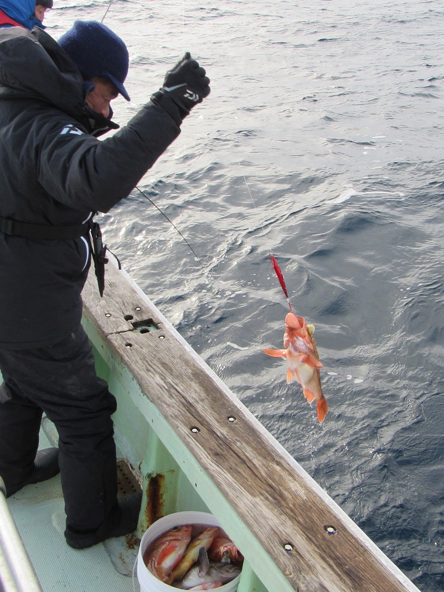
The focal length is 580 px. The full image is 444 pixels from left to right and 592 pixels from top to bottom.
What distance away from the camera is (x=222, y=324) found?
5.42 m

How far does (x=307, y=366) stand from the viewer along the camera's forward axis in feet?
7.90

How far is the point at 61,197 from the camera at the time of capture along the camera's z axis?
6.60 ft

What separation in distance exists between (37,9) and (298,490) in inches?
177

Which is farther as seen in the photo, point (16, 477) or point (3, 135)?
point (16, 477)

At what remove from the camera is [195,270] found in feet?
21.1

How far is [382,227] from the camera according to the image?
7.29 m

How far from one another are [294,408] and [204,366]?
1832mm

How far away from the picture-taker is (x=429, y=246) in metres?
6.80

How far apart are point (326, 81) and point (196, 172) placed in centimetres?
747

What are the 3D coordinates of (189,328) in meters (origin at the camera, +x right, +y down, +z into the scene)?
(-0.30, 0.31, 5.46)

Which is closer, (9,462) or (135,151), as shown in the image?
(135,151)

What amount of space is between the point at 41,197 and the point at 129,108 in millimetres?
11092

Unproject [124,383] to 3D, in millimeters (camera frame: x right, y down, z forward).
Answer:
(-480, 430, 2850)

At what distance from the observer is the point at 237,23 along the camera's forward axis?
23562 millimetres

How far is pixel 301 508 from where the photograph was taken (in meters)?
2.00

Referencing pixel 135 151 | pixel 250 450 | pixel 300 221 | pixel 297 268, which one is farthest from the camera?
pixel 300 221

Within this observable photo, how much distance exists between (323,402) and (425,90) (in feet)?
44.1

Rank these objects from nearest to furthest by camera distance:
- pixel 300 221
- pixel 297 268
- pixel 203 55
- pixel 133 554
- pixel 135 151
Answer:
1. pixel 135 151
2. pixel 133 554
3. pixel 297 268
4. pixel 300 221
5. pixel 203 55

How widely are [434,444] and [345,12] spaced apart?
26.6 m

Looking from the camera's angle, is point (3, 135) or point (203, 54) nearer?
point (3, 135)

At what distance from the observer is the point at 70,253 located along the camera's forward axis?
2.37m

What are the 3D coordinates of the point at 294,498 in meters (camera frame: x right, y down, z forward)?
(0.26, 0.71, 2.04)
